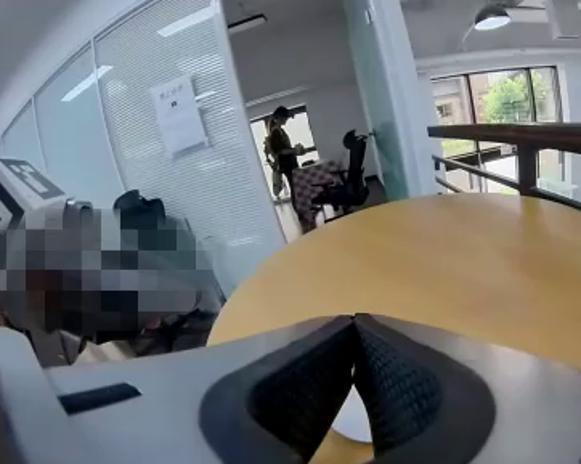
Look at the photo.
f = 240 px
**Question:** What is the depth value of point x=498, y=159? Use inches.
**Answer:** 153.3

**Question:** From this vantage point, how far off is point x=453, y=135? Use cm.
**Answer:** 108.6

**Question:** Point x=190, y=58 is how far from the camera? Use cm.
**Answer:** 138.3

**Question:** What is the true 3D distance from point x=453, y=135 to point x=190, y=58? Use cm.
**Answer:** 174.7

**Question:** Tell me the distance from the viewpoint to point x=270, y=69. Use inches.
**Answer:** 146.0

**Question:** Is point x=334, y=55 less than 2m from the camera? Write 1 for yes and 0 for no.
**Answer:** 0

